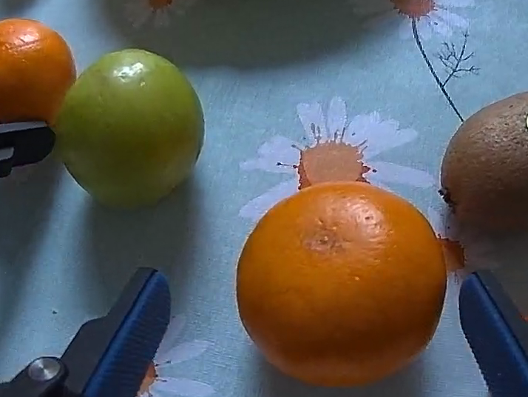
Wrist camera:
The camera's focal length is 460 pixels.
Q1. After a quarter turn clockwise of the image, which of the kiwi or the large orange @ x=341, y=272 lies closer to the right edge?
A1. the kiwi

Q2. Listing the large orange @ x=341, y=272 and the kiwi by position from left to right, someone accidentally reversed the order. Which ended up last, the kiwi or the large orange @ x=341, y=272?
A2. the large orange

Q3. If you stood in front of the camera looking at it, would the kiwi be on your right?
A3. no

